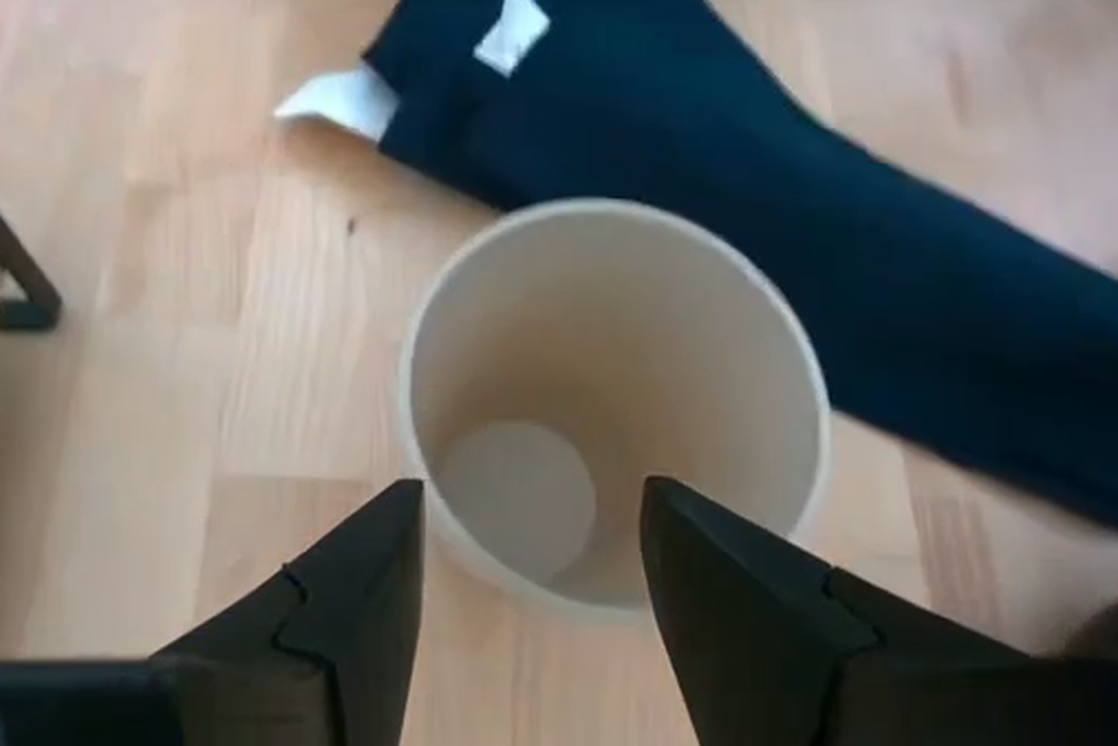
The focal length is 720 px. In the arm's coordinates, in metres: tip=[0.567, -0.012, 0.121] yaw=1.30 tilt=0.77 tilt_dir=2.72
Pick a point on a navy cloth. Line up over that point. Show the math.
Navy cloth: at (819, 230)
Where the gripper would land: (452, 609)
Offset right in the image ≈ 0.123 m
Offset up in the image ≈ 0.122 m
Image right, in the arm's axes = (cos(yaw), sin(yaw)) = (cos(1.30), sin(1.30)) = (0.267, 0.964)
Image up, in the arm's axes = (-sin(yaw), cos(yaw)) = (-0.964, 0.267)
Move = offset right × image right + offset up × image up = 0.123 × (0.267, 0.964) + 0.122 × (-0.964, 0.267) = (-0.085, 0.151) m
Goal = tip + move = (0.567, -0.012) + (-0.085, 0.151) = (0.482, 0.139) m
Distance to move = √((-0.085)² + 0.151²) = 0.173 m
Lined up before the move (within 0.02 m)? 0.173 ≥ 0.02, so no
